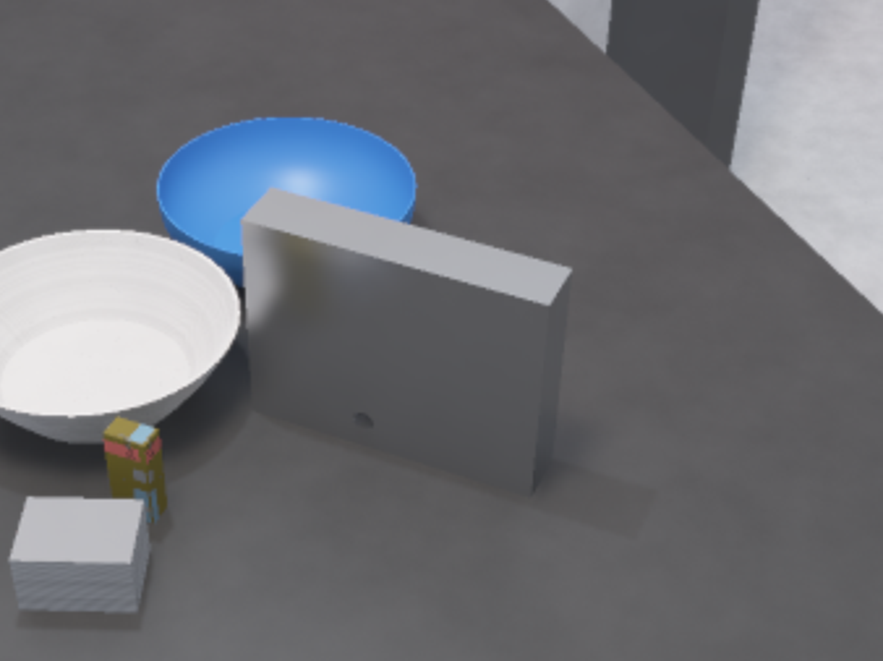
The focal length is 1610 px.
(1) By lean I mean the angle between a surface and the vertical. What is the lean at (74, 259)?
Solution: 32 deg
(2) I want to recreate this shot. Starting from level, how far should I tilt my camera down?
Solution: 38 deg
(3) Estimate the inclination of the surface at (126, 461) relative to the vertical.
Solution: 0 deg
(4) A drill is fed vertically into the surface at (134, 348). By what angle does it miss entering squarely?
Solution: 0 deg
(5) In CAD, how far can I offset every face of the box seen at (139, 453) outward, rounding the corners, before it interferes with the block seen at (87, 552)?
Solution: 0.018 meters
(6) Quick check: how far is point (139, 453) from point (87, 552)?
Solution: 0.063 meters
